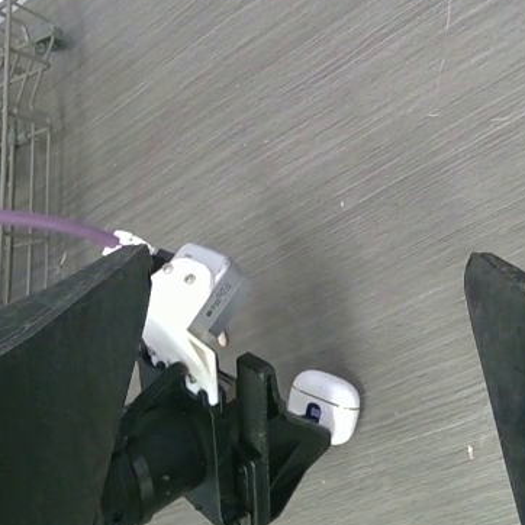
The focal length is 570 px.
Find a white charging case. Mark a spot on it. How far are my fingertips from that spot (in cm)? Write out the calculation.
Where the fingertips would meet: pixel (304, 266), depth ~ 14.9 cm
White charging case: pixel (321, 398), depth ~ 39.4 cm
Ahead = object depth - fingertip depth = 39.4 - 14.9 = 24.5 cm
Right of the fingertips ~ 0.7 cm
Down from the fingertips ~ 12.1 cm
Distance = sqrt(ahead**2 + right**2 + down**2) = sqrt(24.5**2 + 0.7**2 + 12.1**2) = 27.3 cm
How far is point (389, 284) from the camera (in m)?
0.412
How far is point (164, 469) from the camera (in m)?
0.279
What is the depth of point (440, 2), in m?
0.431
